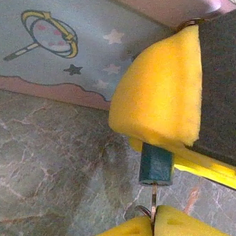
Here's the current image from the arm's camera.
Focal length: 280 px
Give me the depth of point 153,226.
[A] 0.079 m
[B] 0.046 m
A
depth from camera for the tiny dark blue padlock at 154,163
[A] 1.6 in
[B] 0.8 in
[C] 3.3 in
C
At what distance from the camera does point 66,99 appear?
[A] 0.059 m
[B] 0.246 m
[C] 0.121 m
C
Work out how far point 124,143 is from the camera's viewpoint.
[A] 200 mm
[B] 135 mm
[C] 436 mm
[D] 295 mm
B
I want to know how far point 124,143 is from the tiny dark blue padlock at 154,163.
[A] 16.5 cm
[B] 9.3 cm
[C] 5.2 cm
C
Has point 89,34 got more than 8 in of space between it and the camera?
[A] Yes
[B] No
B
